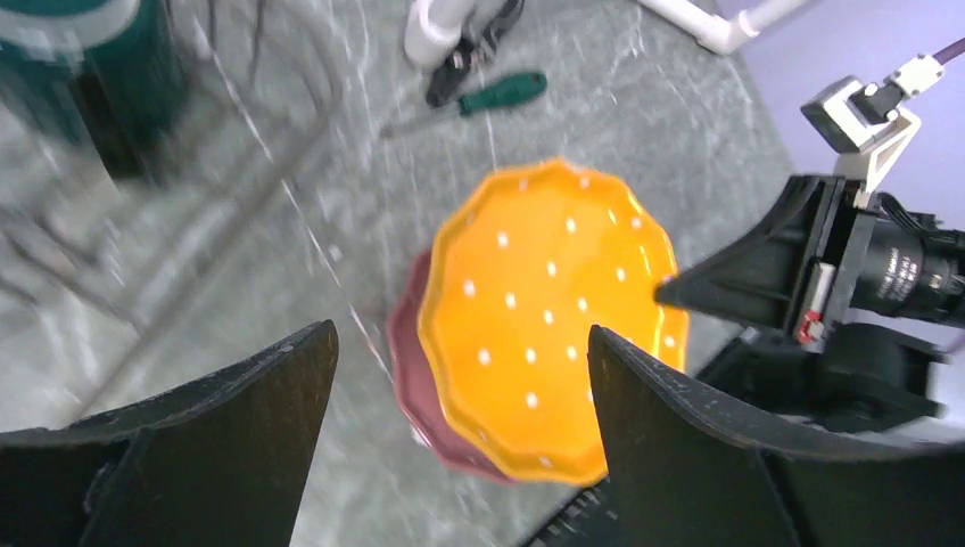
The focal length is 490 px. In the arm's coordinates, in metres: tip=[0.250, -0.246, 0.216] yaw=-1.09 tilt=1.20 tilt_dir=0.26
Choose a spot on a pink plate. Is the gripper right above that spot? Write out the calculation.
Pink plate: at (417, 396)
Where the gripper would land: (317, 369)
Offset right in the picture ≈ 0.066 m
Offset up in the picture ≈ -0.016 m
Picture right, in the arm's axes = (cos(yaw), sin(yaw)) = (cos(-1.09), sin(-1.09)) = (0.462, -0.887)
Picture up, in the arm's axes = (-sin(yaw), cos(yaw)) = (0.887, 0.462)
Move = offset right · picture right + offset up · picture up = 0.066 · (0.462, -0.887) + (-0.016) · (0.887, 0.462) = (0.016, -0.066) m
Goal = tip + move = (0.250, -0.246) + (0.016, -0.066) = (0.266, -0.312) m
Distance to move = √(0.016² + (-0.066)²) = 0.068 m
Lined up (within 0.02 m)? 0.068 ≥ 0.02, so no
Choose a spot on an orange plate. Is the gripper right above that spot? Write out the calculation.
Orange plate: at (554, 251)
Where the gripper would land: (317, 369)
Offset right in the picture ≈ 0.121 m
Offset up in the picture ≈ 0.074 m
Picture right, in the arm's axes = (cos(yaw), sin(yaw)) = (cos(-1.09), sin(-1.09)) = (0.462, -0.887)
Picture up, in the arm's axes = (-sin(yaw), cos(yaw)) = (0.887, 0.462)
Move = offset right · picture right + offset up · picture up = 0.121 · (0.462, -0.887) + 0.074 · (0.887, 0.462) = (0.122, -0.073) m
Goal = tip + move = (0.250, -0.246) + (0.122, -0.073) = (0.372, -0.319) m
Distance to move = √(0.122² + (-0.073)²) = 0.142 m
Lined up (within 0.02 m)? 0.142 ≥ 0.02, so no
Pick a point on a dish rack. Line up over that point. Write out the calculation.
Dish rack: at (122, 244)
Where the gripper would land: (317, 369)
Offset right in the picture ≈ -0.118 m
Offset up in the picture ≈ 0.066 m
Picture right, in the arm's axes = (cos(yaw), sin(yaw)) = (cos(-1.09), sin(-1.09)) = (0.462, -0.887)
Picture up, in the arm's axes = (-sin(yaw), cos(yaw)) = (0.887, 0.462)
Move = offset right · picture right + offset up · picture up = -0.118 · (0.462, -0.887) + 0.066 · (0.887, 0.462) = (0.004, 0.135) m
Goal = tip + move = (0.250, -0.246) + (0.004, 0.135) = (0.254, -0.111) m
Distance to move = √(0.004² + 0.135²) = 0.135 m
Lined up before moving (within 0.02 m)? 0.135 ≥ 0.02, so no
